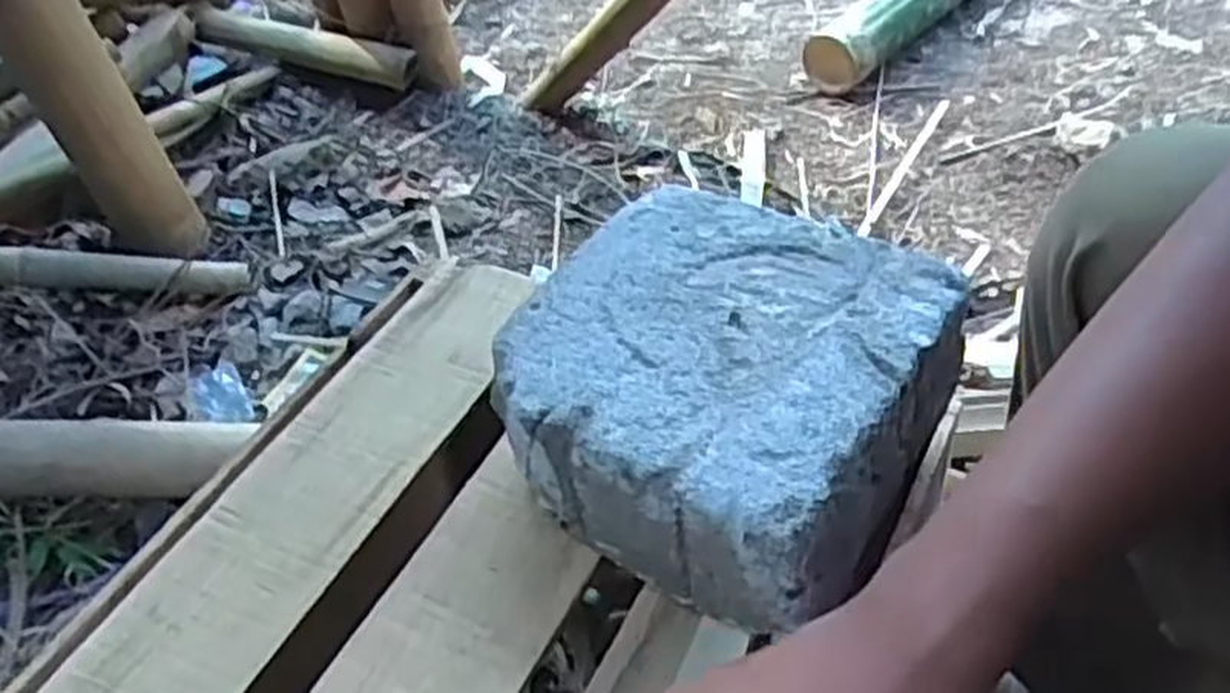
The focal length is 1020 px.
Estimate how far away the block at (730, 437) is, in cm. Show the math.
Edges: (504, 324), (905, 502)
Actual size ≈ 22.1 cm
Size in the image = √((905 − 504)² + (502 − 324)²) = 439 px
Depth = focal length × actual size / size in the image = 1020 × 22.1 / 439 = 51.3 cm
